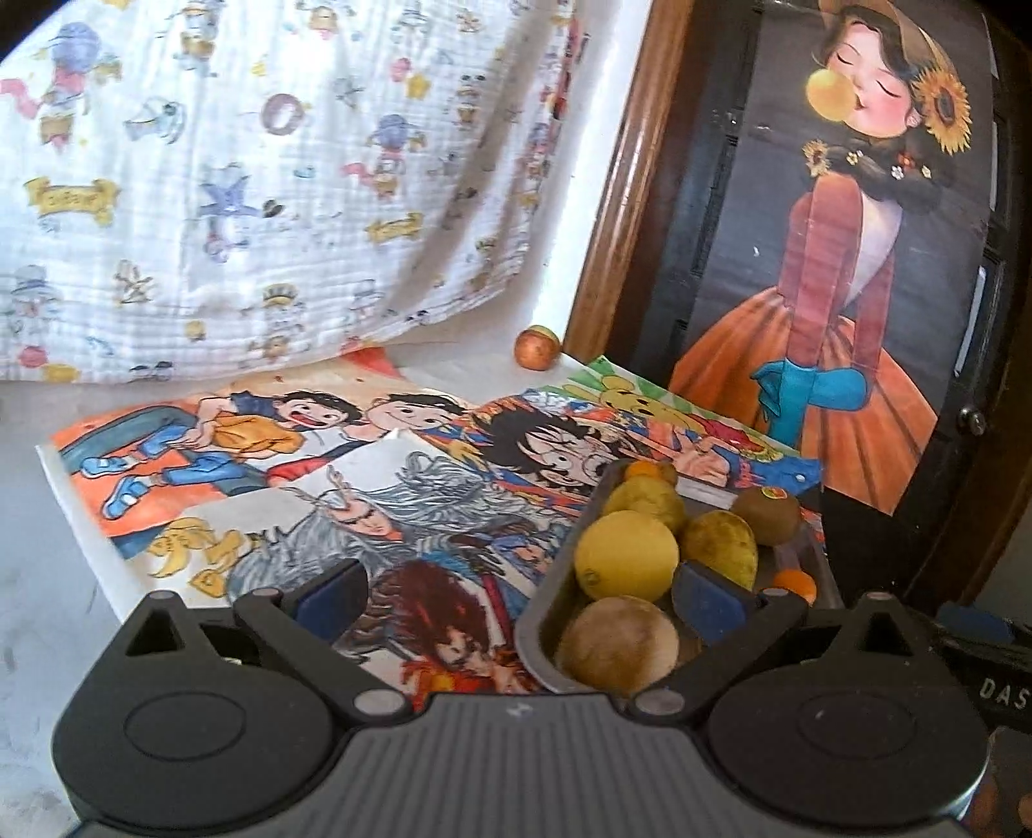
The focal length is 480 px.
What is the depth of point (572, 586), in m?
0.25
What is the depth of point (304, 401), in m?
0.40
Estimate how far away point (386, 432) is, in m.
0.39
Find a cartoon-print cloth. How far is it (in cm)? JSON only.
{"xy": [231, 187], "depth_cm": 25.3}
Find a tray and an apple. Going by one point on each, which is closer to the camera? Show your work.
Tray: pixel (556, 601), depth ~ 22.9 cm
Apple: pixel (535, 350), depth ~ 69.5 cm
Depths: 22.9 < 69.5
Answer: tray
